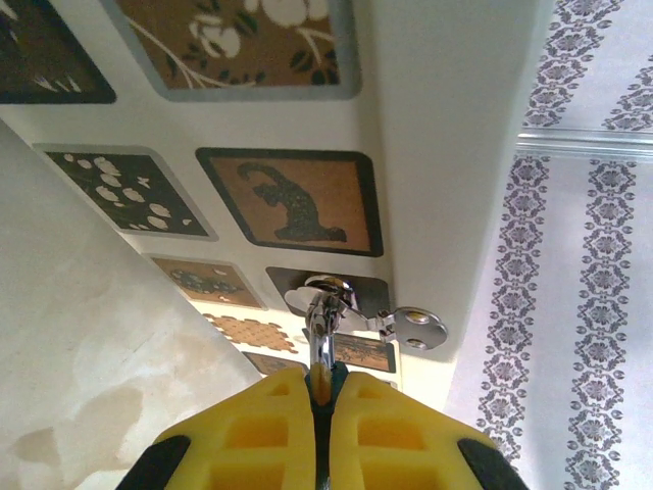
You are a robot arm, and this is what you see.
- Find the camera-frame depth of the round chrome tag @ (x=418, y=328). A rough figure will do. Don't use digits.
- Ninety-five millimetres
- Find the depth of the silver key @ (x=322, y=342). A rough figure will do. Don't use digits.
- Eighty-eight millimetres
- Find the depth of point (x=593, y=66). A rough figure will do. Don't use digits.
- Five hundred sixty millimetres
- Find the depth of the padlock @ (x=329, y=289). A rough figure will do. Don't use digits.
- Eighty-nine millimetres
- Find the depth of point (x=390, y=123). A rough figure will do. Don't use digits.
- Forty-eight millimetres
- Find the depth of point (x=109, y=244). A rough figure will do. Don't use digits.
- One hundred six millimetres
